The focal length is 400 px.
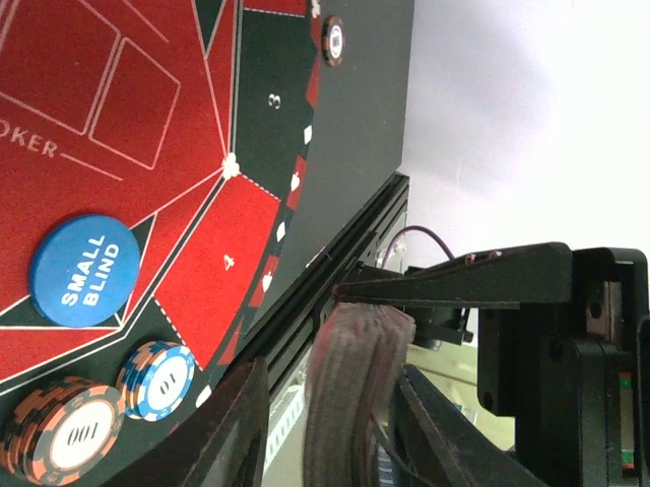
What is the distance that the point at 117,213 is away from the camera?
0.580 feet

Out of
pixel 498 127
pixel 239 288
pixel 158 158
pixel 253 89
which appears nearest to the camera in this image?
pixel 158 158

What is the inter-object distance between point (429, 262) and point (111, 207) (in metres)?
0.704

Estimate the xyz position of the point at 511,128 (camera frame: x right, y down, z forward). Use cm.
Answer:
(29.2, -18.6, 62.5)

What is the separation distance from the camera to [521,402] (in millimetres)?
152

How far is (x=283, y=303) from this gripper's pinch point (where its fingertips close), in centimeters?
27.9

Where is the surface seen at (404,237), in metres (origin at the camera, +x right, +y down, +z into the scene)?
(0.155, -0.016, 0.793)

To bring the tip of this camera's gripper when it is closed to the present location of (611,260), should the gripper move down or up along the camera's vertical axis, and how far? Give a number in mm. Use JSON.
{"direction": "up", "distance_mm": 28}

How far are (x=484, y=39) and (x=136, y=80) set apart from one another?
0.571m

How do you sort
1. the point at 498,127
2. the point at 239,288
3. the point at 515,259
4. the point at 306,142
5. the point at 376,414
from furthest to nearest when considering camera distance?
the point at 498,127 > the point at 306,142 > the point at 239,288 > the point at 515,259 > the point at 376,414

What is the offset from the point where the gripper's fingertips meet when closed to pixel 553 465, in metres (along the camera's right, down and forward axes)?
(0.074, 0.039, 0.034)

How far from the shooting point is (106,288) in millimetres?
174

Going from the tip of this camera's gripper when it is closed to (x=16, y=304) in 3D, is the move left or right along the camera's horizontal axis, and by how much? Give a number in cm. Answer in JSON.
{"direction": "left", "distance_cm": 11.4}

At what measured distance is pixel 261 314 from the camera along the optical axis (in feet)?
1.052

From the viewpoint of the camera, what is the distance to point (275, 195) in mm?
301

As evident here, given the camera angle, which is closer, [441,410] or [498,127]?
[441,410]

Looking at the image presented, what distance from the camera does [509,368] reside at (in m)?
0.160

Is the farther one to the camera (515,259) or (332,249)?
(332,249)

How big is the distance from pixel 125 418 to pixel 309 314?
23.3 centimetres

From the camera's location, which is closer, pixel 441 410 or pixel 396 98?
pixel 441 410

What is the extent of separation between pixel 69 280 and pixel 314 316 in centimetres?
28.9

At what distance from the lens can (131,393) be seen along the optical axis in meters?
0.193

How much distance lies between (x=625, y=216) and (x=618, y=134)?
129mm

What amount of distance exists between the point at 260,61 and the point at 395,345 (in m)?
0.224

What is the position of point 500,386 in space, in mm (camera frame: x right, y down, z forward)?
(70, 56, 159)

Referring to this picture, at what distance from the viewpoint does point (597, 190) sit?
0.608 meters

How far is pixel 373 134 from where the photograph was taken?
49.5 cm
